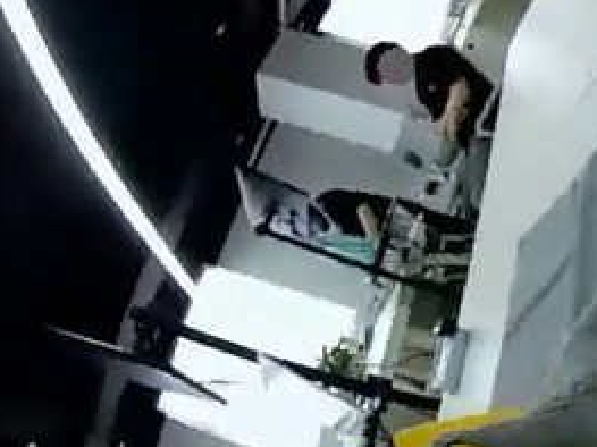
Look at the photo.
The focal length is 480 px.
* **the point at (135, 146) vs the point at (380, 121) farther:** The point at (380, 121)
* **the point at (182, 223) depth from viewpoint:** 4.6 m
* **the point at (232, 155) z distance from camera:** 5.0 m
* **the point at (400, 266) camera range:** 2.4 m
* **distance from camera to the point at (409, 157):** 4.2 m
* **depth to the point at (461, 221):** 2.5 m
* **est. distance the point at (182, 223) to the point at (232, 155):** 0.9 m
